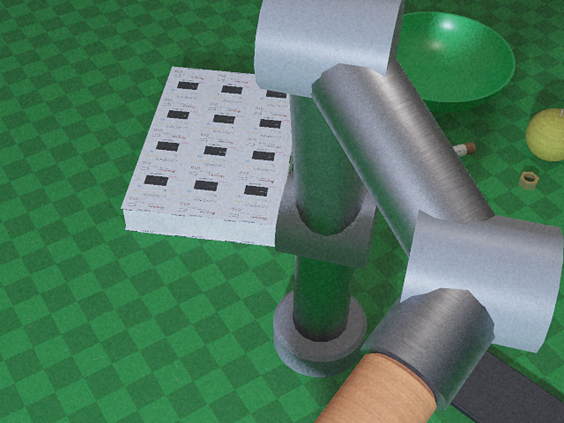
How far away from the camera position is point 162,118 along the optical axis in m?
0.939

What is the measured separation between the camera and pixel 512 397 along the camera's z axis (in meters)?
0.727

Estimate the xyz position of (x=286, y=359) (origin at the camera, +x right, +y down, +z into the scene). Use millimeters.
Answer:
(5, 138, 743)

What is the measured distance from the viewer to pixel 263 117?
37.12 inches

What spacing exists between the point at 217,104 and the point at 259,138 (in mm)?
80

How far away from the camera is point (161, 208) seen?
842mm

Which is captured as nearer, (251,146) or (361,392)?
(361,392)

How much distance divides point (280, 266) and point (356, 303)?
0.108m

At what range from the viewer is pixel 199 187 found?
2.835 ft

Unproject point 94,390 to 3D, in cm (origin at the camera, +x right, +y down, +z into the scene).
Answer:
(-17.3, 16.6, 73.5)

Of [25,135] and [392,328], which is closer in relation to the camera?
[392,328]

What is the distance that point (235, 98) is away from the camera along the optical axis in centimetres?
96.6

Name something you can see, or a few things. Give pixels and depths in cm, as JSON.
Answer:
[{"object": "nut", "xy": [528, 177], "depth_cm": 92.4}, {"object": "book", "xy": [212, 159], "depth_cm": 89.3}]

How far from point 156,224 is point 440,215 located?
0.497 metres

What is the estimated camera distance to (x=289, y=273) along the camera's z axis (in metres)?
0.830

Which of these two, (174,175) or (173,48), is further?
(173,48)

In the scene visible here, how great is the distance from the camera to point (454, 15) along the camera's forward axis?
1.063m

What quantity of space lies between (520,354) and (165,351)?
0.343 metres
